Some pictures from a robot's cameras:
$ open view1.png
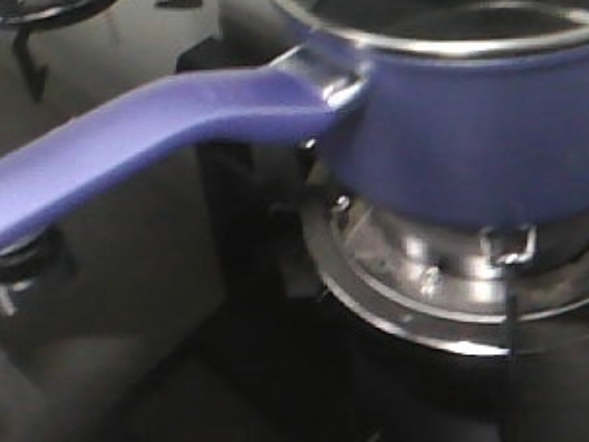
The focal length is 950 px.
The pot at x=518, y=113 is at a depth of 30.9 cm.
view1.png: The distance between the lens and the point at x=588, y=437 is 11.4 cm.
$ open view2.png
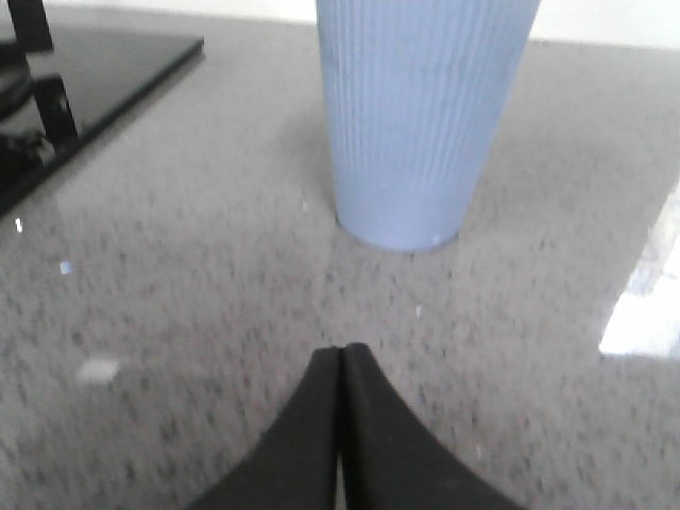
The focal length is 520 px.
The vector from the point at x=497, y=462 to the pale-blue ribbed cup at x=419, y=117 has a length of 10.9 cm.
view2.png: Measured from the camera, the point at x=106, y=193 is 25.2 cm away.
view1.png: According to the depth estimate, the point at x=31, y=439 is 14.3 cm from the camera.
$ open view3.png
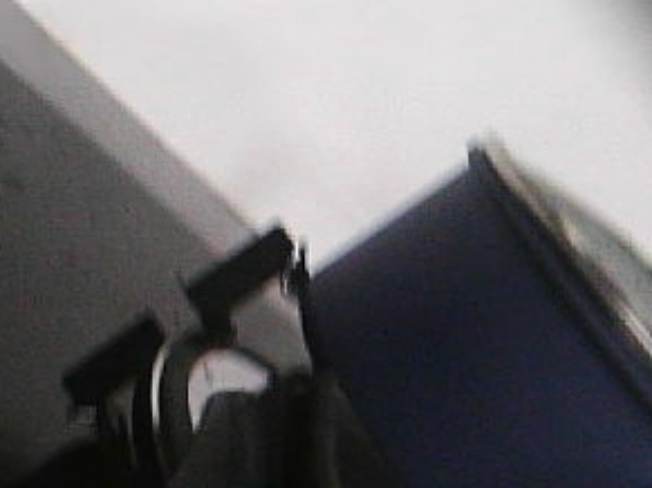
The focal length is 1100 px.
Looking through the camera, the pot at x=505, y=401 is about 32.2 cm away.
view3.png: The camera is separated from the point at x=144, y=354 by 41.7 cm.
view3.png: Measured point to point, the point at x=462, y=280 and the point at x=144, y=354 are 14.1 cm apart.
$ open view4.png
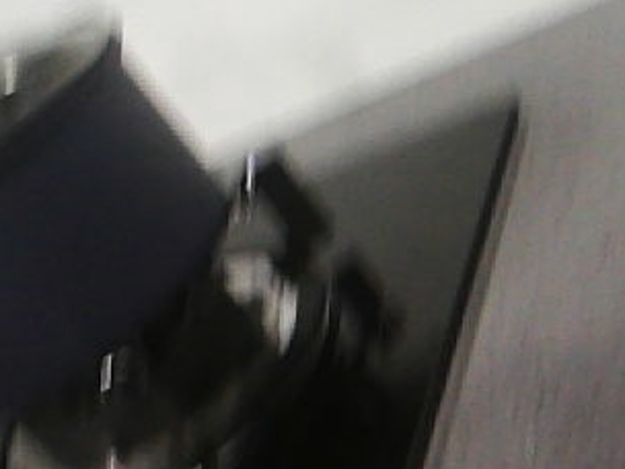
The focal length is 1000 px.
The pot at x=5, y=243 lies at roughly 33.0 cm from the camera.
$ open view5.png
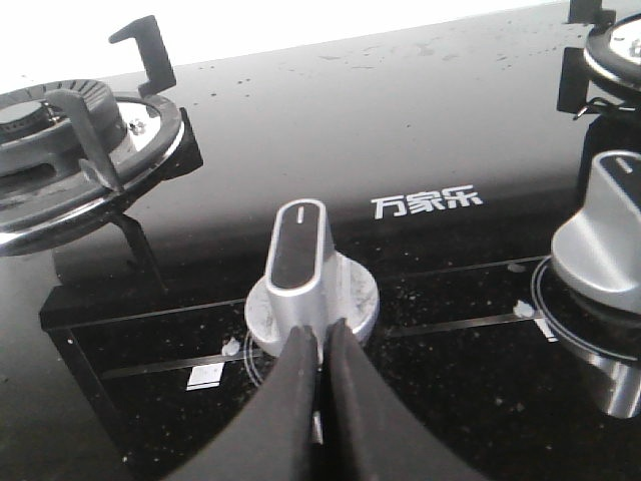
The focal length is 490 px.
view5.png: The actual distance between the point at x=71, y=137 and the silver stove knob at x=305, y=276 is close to 20.3 cm.
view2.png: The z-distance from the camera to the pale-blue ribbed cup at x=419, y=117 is 17.6 cm.
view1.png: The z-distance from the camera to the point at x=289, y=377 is 40.0 cm.
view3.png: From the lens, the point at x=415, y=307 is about 33.8 cm away.
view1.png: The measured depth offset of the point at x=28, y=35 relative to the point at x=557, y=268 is 24.4 cm.
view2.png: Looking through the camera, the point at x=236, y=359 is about 17.3 cm away.
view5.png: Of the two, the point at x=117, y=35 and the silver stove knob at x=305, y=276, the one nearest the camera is the silver stove knob at x=305, y=276.
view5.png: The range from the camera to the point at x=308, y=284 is 13.0 cm.
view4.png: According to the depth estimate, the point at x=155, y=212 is 35.9 cm from the camera.
